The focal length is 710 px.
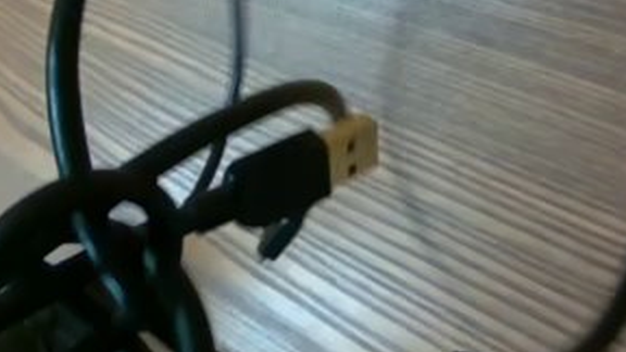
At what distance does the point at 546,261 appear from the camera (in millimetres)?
321

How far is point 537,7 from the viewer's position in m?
0.301

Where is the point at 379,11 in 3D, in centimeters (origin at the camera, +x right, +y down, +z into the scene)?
(3.0, -7.7, 33.7)

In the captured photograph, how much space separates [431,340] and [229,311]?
0.125 metres

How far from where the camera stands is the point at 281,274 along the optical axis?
1.304ft

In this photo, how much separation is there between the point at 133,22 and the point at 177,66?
44 mm

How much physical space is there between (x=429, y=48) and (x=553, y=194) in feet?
0.265

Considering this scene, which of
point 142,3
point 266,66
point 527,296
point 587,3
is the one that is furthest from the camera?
point 142,3

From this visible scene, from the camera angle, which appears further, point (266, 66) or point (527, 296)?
point (266, 66)

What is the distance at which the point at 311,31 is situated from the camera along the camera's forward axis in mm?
357

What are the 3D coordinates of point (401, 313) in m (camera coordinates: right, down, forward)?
(0.041, 0.067, 0.363)

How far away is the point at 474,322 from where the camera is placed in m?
0.343

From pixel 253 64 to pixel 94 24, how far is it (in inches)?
5.09

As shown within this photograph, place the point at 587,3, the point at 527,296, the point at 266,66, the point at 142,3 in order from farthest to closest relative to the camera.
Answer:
the point at 142,3 > the point at 266,66 > the point at 527,296 > the point at 587,3

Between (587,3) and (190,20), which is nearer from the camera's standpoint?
(587,3)

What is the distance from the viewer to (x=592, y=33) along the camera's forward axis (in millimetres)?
293

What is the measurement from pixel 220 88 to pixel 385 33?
10.5cm

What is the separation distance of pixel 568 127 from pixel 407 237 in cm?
9.0

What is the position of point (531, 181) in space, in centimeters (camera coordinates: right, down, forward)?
(9.0, 0.1, 31.7)

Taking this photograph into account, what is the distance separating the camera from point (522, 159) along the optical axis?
31.7 centimetres

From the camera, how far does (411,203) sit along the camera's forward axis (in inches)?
13.71

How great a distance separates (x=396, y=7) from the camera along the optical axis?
1.088 feet
